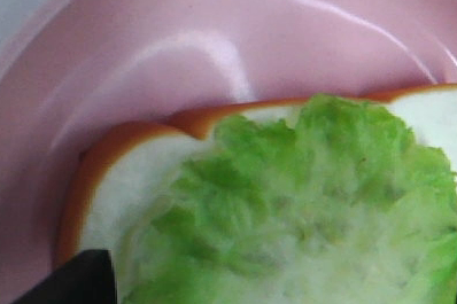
Operator: how far forward must the claw go to be level with the lettuce at (x=297, y=288)
A rough figure will do.
Robot: 28 mm
Operator: Where is the lettuce at (x=297, y=288) left-right relative to the gripper fingers, and how far? A rough figure will do.
Robot: 4 mm to the right
Operator: On the wrist camera, does the arm need to shift up or down to be pointed dead at the lettuce at (x=297, y=288)?
Robot: Down
